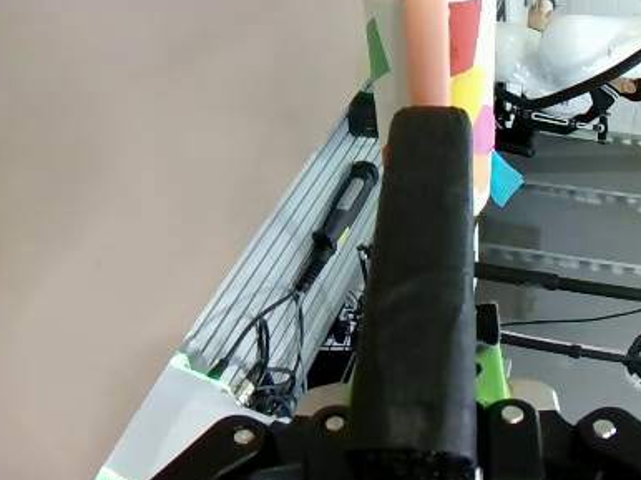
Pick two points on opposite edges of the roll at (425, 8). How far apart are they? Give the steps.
Actual size ≈ 1.1 cm
Edges: (404, 9), (447, 8)
Apparent size = √((447 − 404)² + (9 − 8)²) = 43 px
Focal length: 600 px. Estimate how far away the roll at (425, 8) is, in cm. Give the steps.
Distance = focal length × actual size / apparent size = 600 × 1.1 / 43 = 15.3 cm
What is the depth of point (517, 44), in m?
1.07
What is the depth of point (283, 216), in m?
0.83
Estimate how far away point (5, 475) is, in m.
0.26
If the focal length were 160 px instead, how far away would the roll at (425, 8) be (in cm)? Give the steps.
Distance = focal length × actual size / apparent size = 160 × 1.1 / 43 = 4.1 cm
